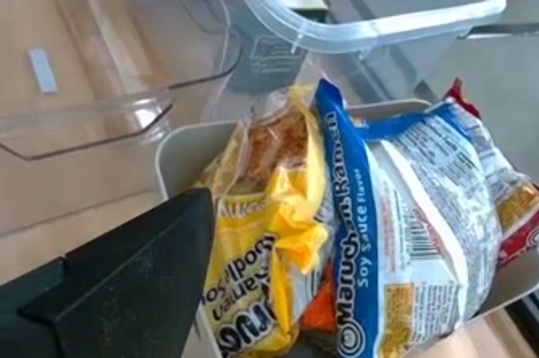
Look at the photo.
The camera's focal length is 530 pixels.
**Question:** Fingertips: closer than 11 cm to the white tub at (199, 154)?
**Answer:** no

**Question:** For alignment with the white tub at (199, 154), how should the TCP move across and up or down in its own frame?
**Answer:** 8.6 cm to the left / 5.1 cm down

